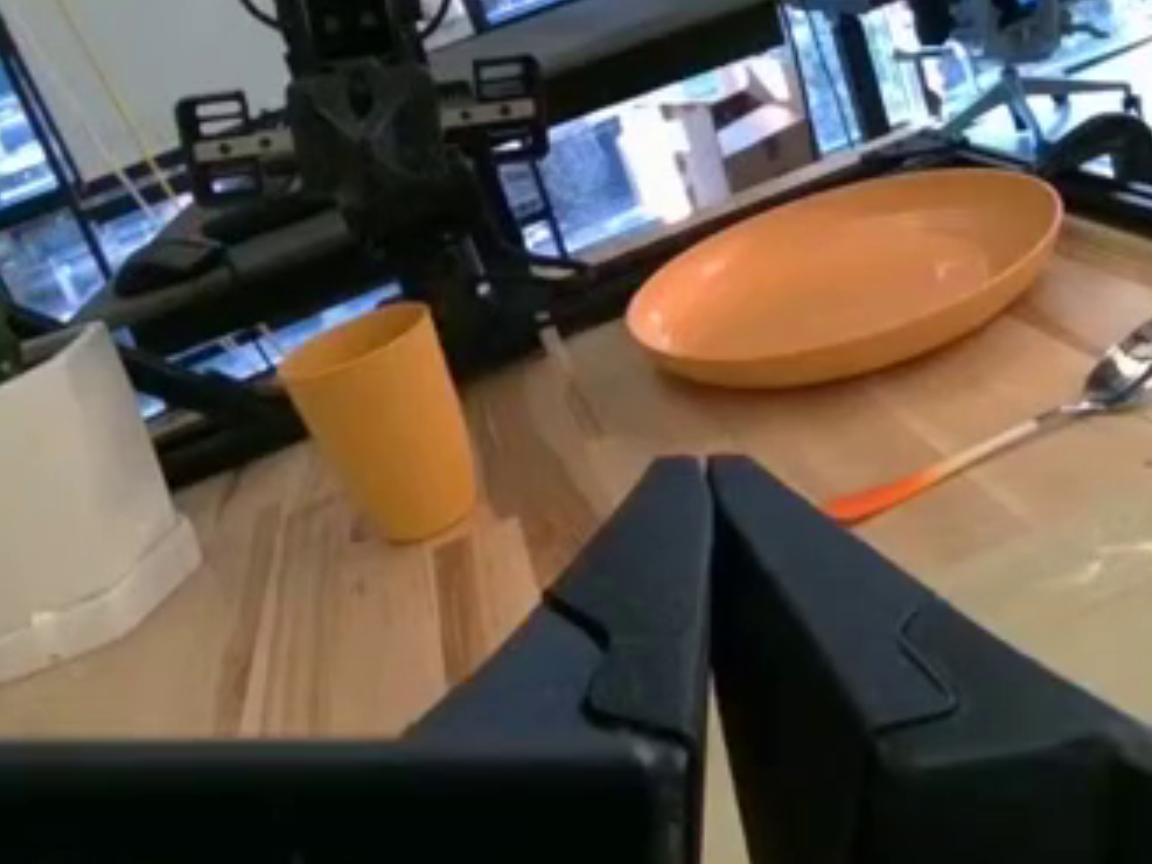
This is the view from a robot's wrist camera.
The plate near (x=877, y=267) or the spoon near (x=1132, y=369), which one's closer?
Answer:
the spoon
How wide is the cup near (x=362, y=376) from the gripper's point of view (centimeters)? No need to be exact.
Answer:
7 cm
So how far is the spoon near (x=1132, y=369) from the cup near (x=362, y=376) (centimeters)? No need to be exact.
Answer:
34 cm
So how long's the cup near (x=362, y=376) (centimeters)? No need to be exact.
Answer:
12 cm
